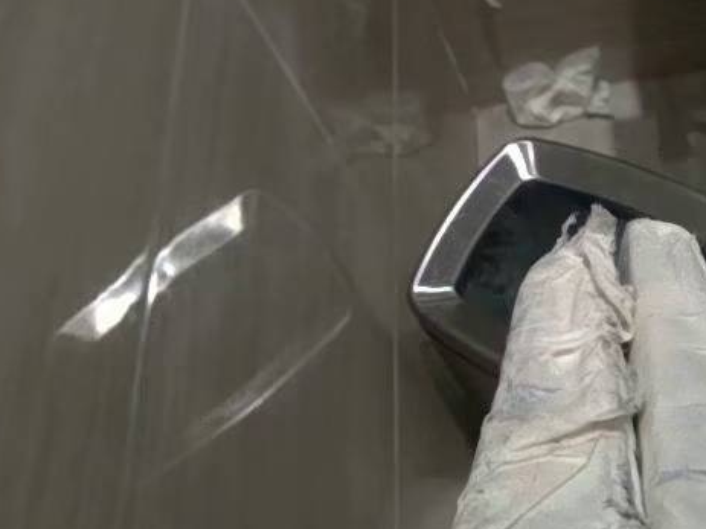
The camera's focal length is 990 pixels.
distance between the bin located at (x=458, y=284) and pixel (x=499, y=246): 54 mm
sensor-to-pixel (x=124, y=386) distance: 390 mm
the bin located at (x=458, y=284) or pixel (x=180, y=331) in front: pixel (x=180, y=331)
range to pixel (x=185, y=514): 411 mm
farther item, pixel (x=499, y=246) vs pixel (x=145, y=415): pixel (x=499, y=246)
